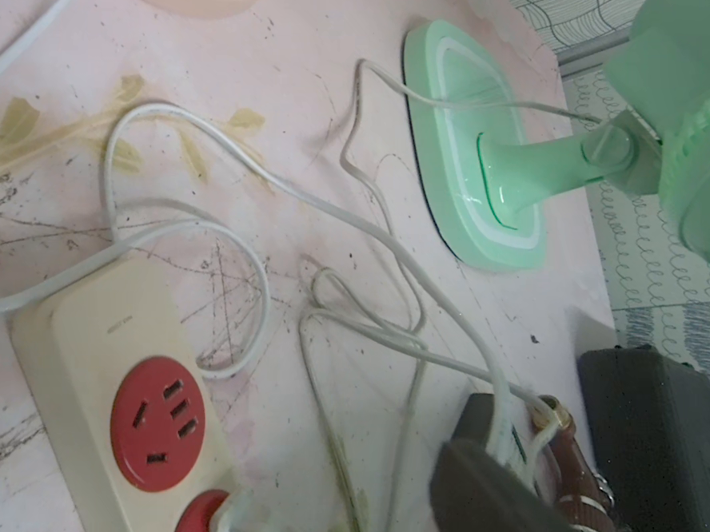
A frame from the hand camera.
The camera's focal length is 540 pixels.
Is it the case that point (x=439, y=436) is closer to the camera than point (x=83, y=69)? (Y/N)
N
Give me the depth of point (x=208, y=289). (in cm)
About 23.6 cm
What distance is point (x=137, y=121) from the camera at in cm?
About 21.2 cm
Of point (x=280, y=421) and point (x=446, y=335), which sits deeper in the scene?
Point (x=446, y=335)
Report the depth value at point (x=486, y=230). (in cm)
About 45.4 cm
